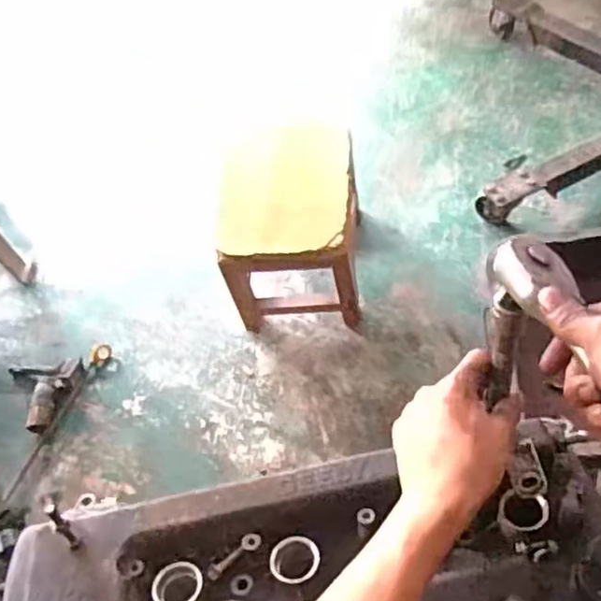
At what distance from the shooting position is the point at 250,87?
5.831 ft

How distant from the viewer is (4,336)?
4.664 ft

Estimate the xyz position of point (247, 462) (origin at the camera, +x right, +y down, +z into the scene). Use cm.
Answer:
(-9.2, 28.4, 119.7)

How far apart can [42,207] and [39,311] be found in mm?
296

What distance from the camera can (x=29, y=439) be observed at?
1.25 m

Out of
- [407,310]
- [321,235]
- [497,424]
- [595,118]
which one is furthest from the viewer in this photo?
[595,118]

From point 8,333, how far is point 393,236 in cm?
79.8

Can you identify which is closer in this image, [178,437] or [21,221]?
[178,437]

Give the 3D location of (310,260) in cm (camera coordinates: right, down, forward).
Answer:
(1.9, -6.5, 118.3)

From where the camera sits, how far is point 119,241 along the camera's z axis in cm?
155.5

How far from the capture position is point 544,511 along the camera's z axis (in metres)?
0.50

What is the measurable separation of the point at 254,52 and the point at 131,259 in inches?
27.04

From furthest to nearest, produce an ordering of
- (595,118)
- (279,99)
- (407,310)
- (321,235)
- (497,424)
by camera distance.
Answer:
(279,99) → (595,118) → (407,310) → (321,235) → (497,424)

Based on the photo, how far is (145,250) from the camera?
1527mm

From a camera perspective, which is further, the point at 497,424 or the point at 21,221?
the point at 21,221

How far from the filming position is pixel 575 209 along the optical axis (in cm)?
140.7

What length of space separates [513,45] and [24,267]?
127.8 centimetres

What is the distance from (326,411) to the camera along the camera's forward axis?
1.19 meters

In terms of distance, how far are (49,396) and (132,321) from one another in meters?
0.22

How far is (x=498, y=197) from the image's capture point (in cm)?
133.4

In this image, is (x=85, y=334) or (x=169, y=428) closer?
(x=169, y=428)

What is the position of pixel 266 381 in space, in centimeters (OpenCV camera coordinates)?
(-6.0, 15.2, 126.8)

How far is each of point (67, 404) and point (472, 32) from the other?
1333 mm
